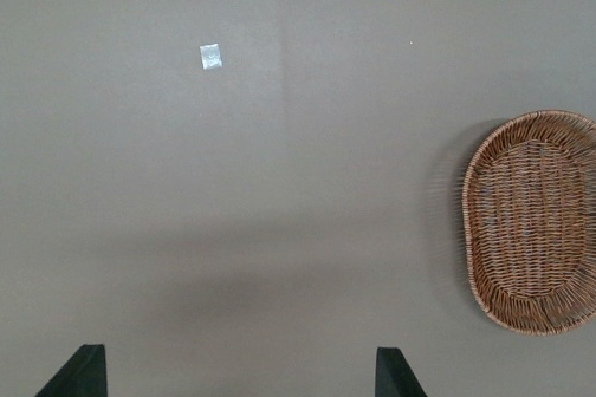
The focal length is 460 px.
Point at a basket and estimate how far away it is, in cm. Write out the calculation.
Pixel: (544, 192)
Edge pixels: (543, 111), (548, 333)
Span in the image = √((548 − 543)² + (333 − 111)²) = 222 px
Actual span ≈ 29.2 cm
Depth = focal length × actual span / span in the image = 460 × 29.2 / 222 = 60.5 cm
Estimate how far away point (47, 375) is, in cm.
62.5
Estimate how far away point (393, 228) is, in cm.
62.2
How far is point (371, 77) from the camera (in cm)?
60.0
